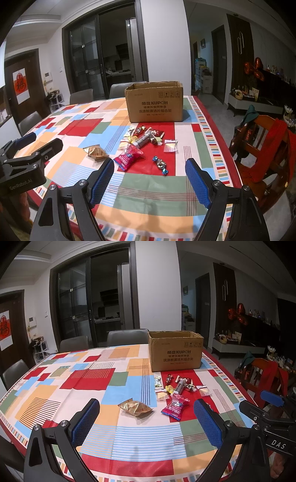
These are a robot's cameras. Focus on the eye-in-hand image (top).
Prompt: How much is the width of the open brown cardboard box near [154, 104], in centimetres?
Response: 23.3 centimetres

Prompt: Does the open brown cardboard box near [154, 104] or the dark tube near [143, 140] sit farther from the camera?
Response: the open brown cardboard box

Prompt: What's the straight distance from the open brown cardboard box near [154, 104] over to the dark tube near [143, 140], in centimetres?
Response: 16.2 centimetres

